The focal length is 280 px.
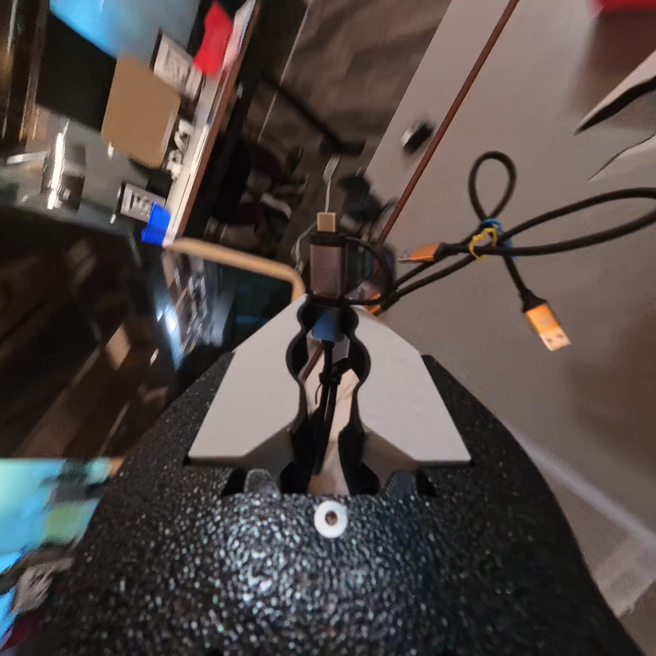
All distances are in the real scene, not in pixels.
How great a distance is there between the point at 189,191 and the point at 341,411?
1.406 meters

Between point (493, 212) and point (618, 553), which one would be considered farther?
point (493, 212)

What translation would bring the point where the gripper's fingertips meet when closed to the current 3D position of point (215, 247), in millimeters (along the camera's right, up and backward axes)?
(-181, 112, -288)

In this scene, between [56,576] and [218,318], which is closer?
[218,318]

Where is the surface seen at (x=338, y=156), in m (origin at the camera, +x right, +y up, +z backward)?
(0.079, 1.259, -2.027)

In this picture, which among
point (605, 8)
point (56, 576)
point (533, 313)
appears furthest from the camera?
point (56, 576)

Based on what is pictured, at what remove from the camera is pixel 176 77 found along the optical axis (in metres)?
1.916

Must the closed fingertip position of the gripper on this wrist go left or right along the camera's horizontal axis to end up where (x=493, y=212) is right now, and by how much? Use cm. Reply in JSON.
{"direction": "right", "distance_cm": 25.3}

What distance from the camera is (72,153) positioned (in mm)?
1190

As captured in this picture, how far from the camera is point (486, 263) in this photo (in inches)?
16.46

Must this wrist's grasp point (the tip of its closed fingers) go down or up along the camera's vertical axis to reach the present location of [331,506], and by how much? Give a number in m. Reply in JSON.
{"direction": "down", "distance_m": 0.049}

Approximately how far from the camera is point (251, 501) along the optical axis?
0.171ft

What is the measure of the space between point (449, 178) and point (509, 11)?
11.37 inches

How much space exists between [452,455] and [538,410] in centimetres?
36.2

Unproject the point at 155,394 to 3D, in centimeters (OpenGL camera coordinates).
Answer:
(-175.7, -68.0, -280.0)

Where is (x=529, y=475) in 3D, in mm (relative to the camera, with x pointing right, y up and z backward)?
(44, -32, -61)

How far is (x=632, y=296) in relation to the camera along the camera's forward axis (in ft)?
0.980

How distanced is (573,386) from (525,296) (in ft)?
0.609

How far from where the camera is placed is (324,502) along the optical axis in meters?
0.052

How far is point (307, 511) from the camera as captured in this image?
5.1cm

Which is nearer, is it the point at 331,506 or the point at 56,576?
the point at 331,506

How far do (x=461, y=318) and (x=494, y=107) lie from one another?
36.1 centimetres

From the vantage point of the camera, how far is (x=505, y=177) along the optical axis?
423 millimetres

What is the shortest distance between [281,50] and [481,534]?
4.426 metres

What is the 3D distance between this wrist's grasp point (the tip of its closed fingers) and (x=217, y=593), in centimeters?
12.5

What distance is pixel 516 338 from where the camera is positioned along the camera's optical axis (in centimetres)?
37.0

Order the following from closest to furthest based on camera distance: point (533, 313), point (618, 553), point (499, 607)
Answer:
point (499, 607) → point (533, 313) → point (618, 553)
